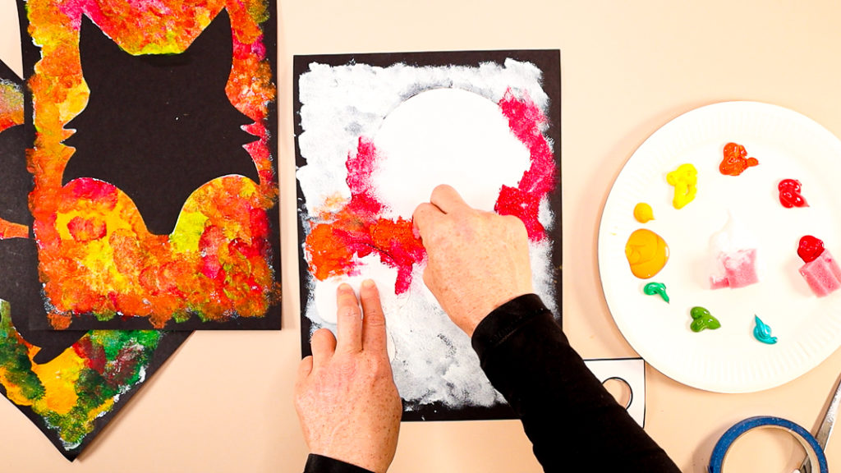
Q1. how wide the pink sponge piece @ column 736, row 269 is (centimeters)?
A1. 3.6

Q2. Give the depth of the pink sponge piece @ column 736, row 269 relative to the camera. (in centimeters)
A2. 50.6

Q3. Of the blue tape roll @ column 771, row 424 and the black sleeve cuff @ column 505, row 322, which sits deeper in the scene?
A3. blue tape roll

